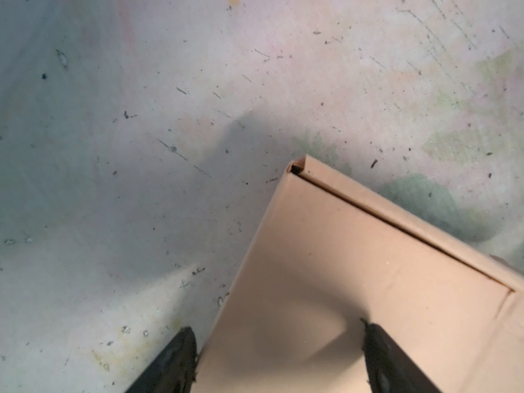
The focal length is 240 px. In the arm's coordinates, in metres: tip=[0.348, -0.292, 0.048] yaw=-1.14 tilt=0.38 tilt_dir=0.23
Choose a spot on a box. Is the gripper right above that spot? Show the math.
Box: at (344, 259)
Spot straight below the gripper: (280, 329)
Gap right in the image ≈ 0.022 m
Gap up in the image ≈ 0.027 m
Image right, in the arm's axes = (cos(yaw), sin(yaw)) = (cos(-1.14), sin(-1.14)) = (0.418, -0.909)
Image up, in the arm's axes = (-sin(yaw), cos(yaw)) = (0.909, 0.418)
Move = gap right * image right + gap up * image up = 0.022 * (0.418, -0.909) + 0.027 * (0.909, 0.418) = (0.034, -0.009) m
Target = tip + move = (0.348, -0.292) + (0.034, -0.009) = (0.382, -0.301) m
Length of the move = sqrt(0.034^2 + (-0.009)^2) = 0.035 m
Lined up (within 0.02 m)? 0.035 >= 0.02, so no
